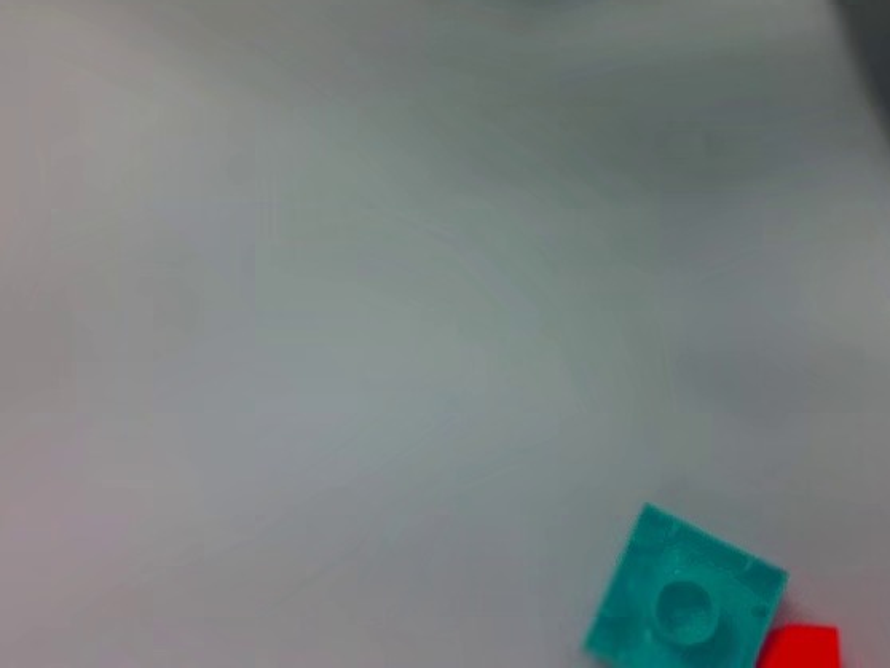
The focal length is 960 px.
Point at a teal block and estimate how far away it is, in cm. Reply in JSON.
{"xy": [691, 603], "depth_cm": 20.2}
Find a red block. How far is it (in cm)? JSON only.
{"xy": [795, 644], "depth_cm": 19.6}
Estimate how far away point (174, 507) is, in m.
0.216
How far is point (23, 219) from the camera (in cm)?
24.5
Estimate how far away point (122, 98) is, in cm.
25.9
